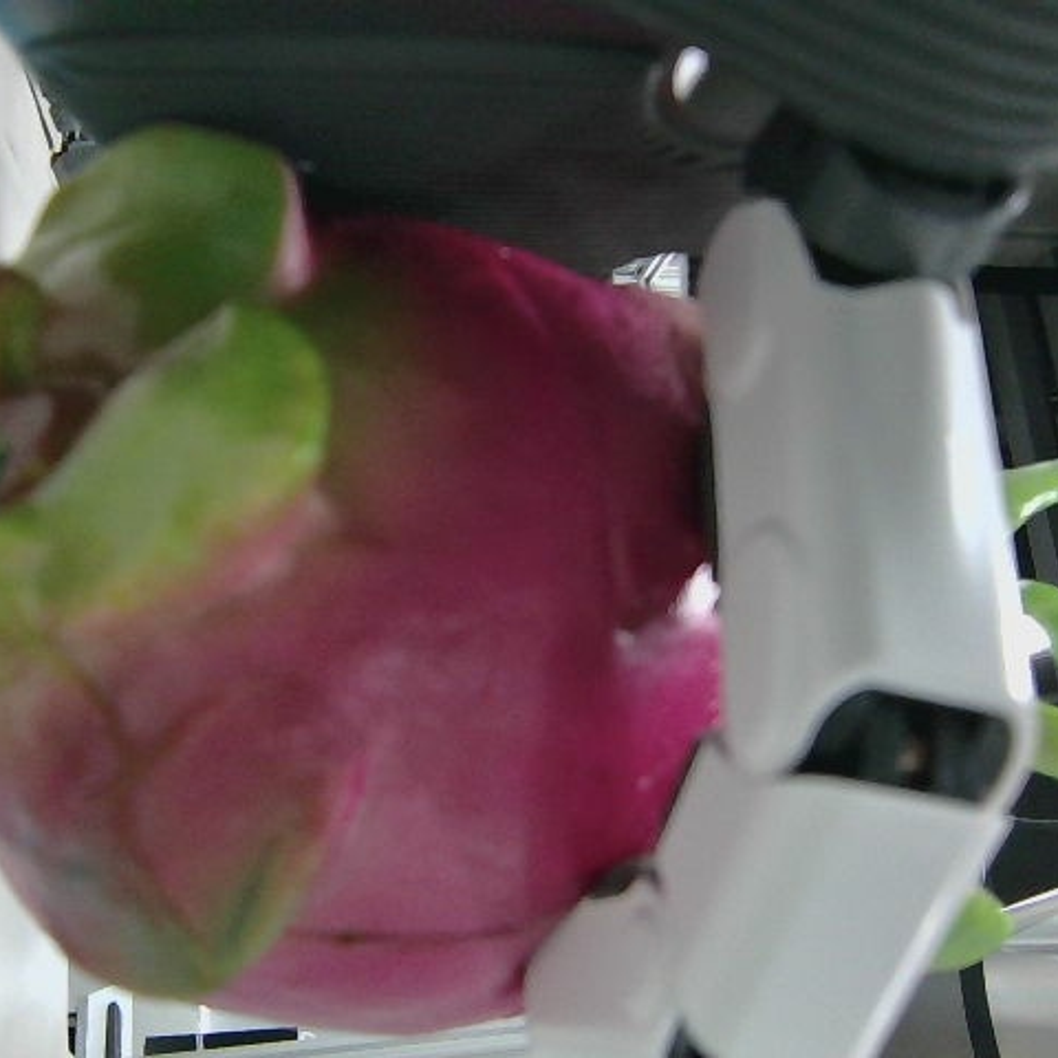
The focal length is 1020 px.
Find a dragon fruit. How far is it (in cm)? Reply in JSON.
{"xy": [283, 545], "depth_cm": 8.2}
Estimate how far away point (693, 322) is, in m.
0.103
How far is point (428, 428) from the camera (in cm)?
8.5
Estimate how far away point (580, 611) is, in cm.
8.9
